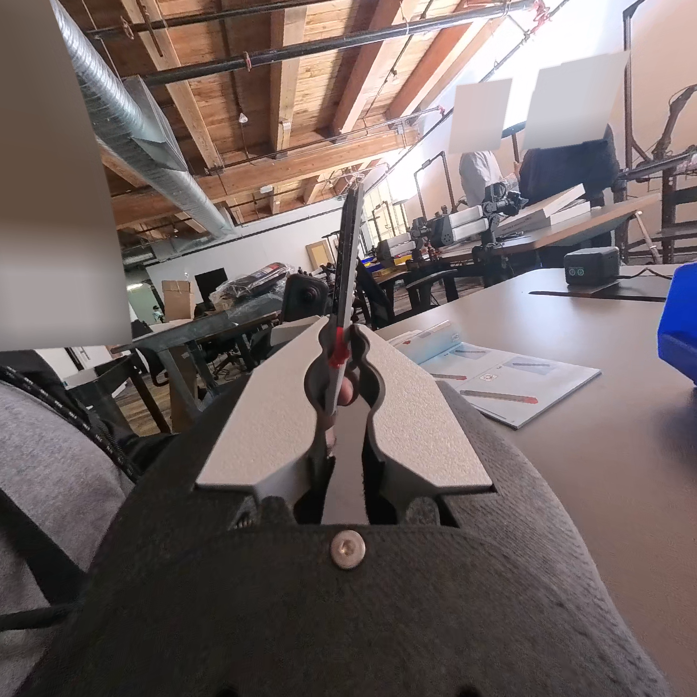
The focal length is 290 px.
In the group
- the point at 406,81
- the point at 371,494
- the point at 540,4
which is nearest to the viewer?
the point at 371,494

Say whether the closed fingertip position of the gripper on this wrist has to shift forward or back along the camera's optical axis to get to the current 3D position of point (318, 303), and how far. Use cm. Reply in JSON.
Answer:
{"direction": "forward", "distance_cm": 15.7}

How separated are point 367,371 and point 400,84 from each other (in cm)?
655.7

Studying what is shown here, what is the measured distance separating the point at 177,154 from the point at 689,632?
398.1cm

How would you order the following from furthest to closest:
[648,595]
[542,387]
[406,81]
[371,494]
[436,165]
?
1. [406,81]
2. [436,165]
3. [542,387]
4. [371,494]
5. [648,595]

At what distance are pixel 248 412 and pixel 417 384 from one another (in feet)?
0.170

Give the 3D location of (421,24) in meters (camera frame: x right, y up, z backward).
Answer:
(0.757, 3.357, -3.026)

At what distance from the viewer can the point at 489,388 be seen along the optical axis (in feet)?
1.115

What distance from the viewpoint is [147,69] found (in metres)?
2.753

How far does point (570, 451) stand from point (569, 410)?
0.056 m

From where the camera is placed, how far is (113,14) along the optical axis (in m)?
2.270

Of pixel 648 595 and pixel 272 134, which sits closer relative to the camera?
pixel 648 595

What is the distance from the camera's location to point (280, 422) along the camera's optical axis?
0.079 metres

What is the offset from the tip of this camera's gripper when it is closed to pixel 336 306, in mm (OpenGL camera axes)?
(-5, 8, -4)

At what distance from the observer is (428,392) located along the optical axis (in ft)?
0.297

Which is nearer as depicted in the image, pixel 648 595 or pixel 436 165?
pixel 648 595

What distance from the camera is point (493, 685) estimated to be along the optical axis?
3.8 cm

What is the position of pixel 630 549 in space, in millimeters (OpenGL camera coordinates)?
(152, -109, -158)

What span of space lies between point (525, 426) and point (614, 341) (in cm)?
19.3

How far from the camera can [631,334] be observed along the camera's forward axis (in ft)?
1.156

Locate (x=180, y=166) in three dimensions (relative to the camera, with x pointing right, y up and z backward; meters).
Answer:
(-1.776, 1.934, -3.101)

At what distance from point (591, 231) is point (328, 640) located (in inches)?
66.72

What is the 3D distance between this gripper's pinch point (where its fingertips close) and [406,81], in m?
6.534

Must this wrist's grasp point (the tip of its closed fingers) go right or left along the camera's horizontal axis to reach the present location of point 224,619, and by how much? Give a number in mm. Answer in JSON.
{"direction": "left", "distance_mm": 17}

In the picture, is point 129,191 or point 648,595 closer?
point 648,595

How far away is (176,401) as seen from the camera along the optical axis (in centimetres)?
246.8

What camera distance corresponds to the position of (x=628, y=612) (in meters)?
0.137
